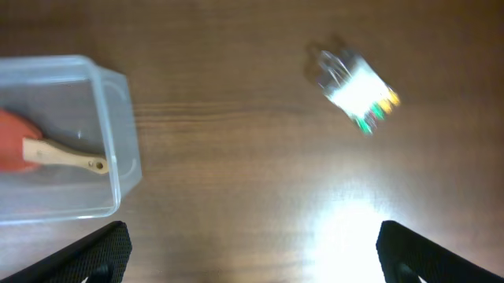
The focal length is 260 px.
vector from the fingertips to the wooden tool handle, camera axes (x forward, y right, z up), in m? 0.282, -0.303, 0.017
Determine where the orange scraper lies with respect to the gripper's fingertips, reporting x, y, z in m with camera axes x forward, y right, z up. 0.283, -0.330, 0.018
